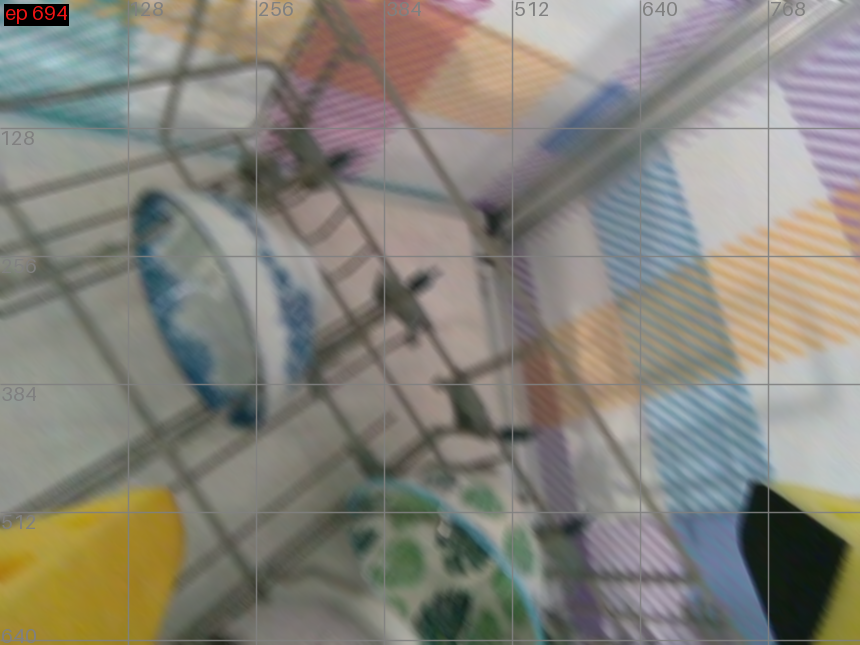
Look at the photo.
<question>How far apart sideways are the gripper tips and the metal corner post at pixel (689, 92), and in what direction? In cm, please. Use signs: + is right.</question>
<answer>16.7</answer>
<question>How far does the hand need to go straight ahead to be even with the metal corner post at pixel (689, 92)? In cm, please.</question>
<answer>36.0</answer>
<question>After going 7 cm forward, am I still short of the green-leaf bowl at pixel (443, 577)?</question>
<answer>yes</answer>
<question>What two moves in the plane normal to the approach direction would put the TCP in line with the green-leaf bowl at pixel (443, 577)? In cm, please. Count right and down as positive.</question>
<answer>-0.7, 15.4</answer>
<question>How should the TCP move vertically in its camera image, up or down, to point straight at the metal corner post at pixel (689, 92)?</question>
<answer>up</answer>
